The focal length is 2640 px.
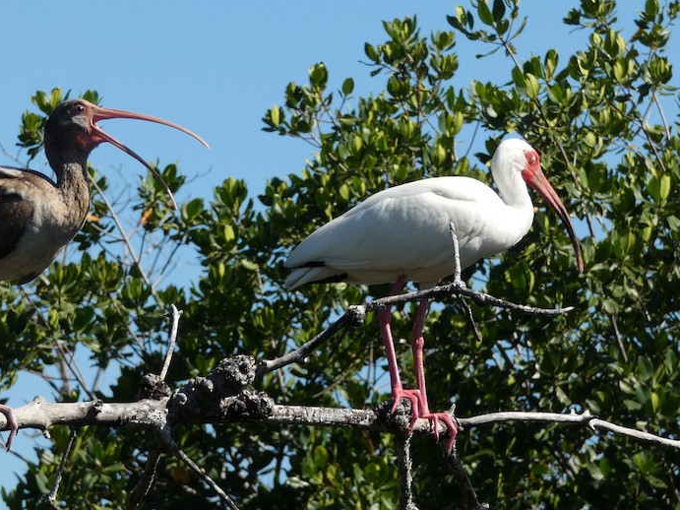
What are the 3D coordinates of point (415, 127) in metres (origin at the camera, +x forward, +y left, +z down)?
(16.59, -0.47, -0.80)

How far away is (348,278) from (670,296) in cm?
362

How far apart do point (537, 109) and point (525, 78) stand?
0.70 ft

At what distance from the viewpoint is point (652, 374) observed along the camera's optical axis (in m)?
14.2

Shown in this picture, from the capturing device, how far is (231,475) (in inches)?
647

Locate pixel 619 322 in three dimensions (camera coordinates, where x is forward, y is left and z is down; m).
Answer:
(16.14, -1.70, 0.41)

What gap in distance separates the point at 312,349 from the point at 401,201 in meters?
5.18

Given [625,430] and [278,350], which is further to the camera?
[278,350]

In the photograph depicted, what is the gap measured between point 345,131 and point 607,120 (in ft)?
6.63

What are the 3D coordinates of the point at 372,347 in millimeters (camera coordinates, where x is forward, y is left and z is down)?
(16335, -200, 568)

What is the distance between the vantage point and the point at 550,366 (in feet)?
49.6

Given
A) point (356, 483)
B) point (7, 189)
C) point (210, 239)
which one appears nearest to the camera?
point (7, 189)

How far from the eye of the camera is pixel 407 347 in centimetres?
1606

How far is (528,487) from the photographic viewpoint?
15805 mm

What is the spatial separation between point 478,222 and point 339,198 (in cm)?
373

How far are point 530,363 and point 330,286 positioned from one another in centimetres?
137

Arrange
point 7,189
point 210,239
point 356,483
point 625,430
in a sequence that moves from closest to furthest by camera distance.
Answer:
point 625,430 → point 7,189 → point 356,483 → point 210,239

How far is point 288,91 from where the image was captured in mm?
18120

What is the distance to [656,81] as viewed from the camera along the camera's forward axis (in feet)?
58.5

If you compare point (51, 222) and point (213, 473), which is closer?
point (51, 222)

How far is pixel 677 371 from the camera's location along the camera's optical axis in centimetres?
1447

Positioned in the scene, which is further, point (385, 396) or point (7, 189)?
point (385, 396)

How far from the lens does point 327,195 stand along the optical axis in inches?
639
